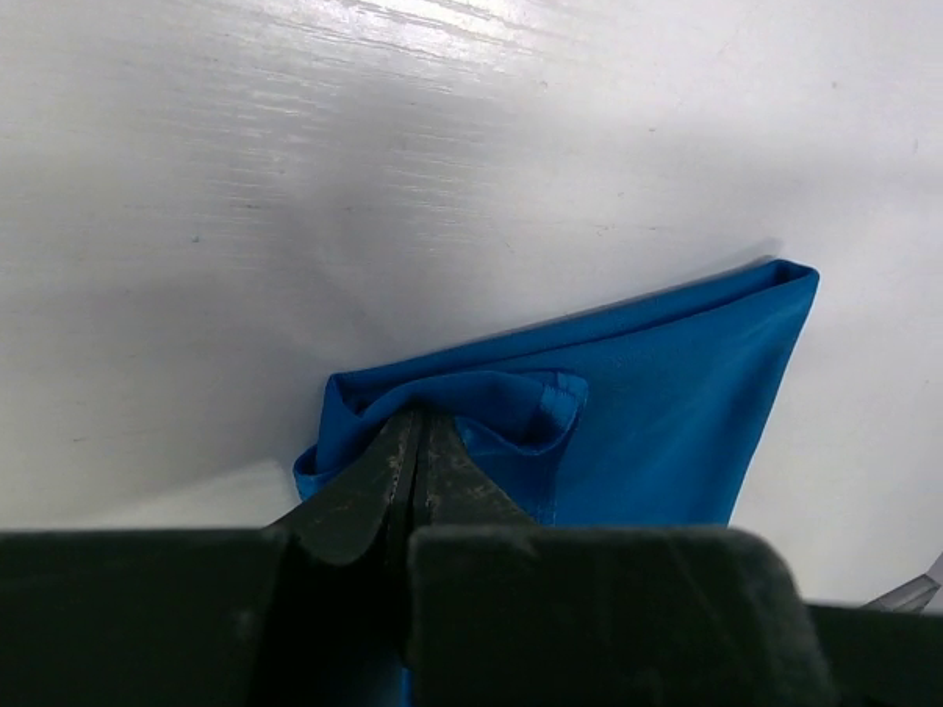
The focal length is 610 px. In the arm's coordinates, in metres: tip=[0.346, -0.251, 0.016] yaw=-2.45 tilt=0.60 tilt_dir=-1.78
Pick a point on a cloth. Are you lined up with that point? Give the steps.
Cloth: pixel (618, 413)
Where the gripper would land, going straight down: (410, 402)
Error right in the image ≈ 0.068 m
Error up in the image ≈ -0.024 m
Image right, in the arm's axes = (cos(yaw), sin(yaw)) = (cos(-2.45), sin(-2.45)) = (-0.770, -0.638)
Image up, in the arm's axes = (-sin(yaw), cos(yaw)) = (0.638, -0.770)
Move = error right · image right + error up · image up = 0.068 · (-0.770, -0.638) + (-0.024) · (0.638, -0.770) = (-0.068, -0.025) m
New position = tip + move = (0.346, -0.251) + (-0.068, -0.025) = (0.278, -0.276) m
Distance to move = √((-0.068)² + (-0.025)²) = 0.072 m
Lined up (within 0.02 m)? 0.072 ≥ 0.02, so no
